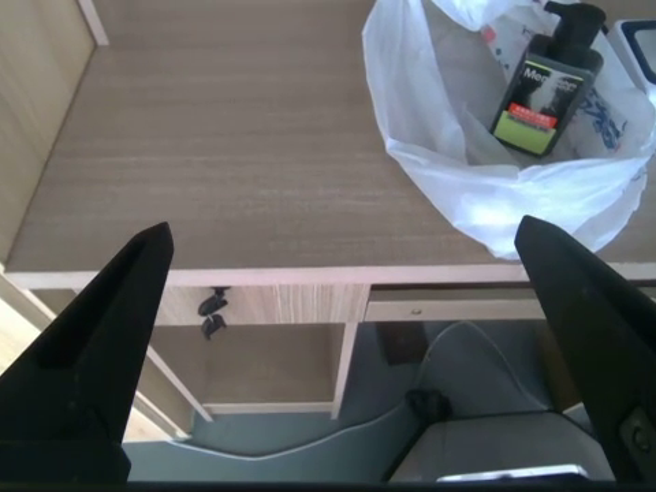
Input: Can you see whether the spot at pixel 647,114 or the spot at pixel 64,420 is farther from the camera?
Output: the spot at pixel 647,114
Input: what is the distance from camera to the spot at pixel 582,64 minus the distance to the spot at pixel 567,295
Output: 10.7 in
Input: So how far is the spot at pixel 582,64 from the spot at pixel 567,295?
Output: 13.7 in
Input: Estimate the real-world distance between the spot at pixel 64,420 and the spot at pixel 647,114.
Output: 17.2 in
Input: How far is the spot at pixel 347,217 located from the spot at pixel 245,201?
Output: 3.7 in
